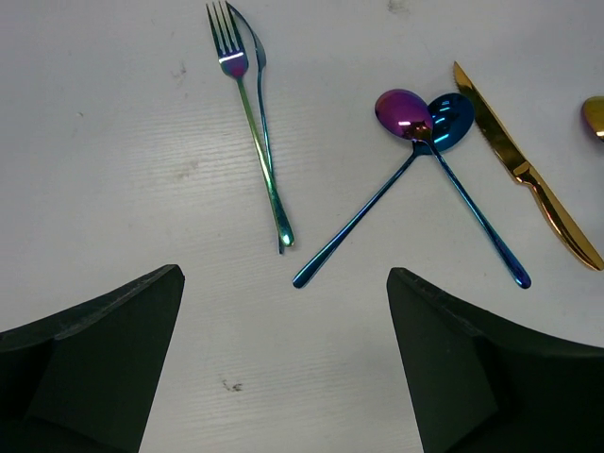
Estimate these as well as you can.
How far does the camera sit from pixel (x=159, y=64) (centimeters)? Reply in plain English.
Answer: From the viewpoint of this photo, pixel (x=159, y=64) is 31.6 cm away.
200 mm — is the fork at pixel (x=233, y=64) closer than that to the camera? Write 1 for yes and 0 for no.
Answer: 0
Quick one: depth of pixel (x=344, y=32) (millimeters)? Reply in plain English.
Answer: The distance between the lens and pixel (x=344, y=32) is 318 mm.
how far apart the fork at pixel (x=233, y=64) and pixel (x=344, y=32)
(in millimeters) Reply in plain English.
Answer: The distance from the fork at pixel (x=233, y=64) to pixel (x=344, y=32) is 101 mm.
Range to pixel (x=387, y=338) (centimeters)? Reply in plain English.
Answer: Pixel (x=387, y=338) lies at roughly 31.4 cm from the camera.
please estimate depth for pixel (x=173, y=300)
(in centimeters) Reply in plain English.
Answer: In this image, the depth of pixel (x=173, y=300) is roughly 14.1 cm.
